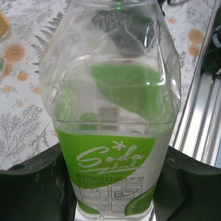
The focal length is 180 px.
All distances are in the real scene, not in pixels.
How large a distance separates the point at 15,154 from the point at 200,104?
0.38 m

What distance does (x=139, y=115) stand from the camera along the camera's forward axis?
70 mm

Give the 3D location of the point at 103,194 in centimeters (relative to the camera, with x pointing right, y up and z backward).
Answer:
(-0.4, -4.4, -9.3)

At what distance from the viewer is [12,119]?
0.34 meters

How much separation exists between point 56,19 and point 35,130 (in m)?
0.25

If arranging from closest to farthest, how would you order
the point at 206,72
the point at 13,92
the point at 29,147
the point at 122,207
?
the point at 122,207 → the point at 29,147 → the point at 13,92 → the point at 206,72

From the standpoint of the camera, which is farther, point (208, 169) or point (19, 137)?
point (19, 137)

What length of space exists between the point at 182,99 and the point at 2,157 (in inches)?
14.52

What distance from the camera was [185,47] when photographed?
0.42 metres

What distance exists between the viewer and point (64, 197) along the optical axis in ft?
0.31

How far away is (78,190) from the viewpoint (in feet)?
0.32

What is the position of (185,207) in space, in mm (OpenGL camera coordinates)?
(28, -36, -66)

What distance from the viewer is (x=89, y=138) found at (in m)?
0.07

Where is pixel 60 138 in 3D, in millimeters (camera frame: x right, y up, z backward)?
(-21, -12, -77)

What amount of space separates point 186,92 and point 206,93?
0.05m

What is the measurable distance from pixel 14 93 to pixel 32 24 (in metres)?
0.16

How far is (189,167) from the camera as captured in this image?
74mm

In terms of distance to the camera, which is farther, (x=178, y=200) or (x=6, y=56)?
(x=6, y=56)

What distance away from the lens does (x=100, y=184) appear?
0.09m

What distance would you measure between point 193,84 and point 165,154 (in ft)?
1.17

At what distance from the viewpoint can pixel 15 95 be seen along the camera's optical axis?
35.3 cm

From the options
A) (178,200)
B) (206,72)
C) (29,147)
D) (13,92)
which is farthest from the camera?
(206,72)

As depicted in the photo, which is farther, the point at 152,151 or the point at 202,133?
the point at 202,133
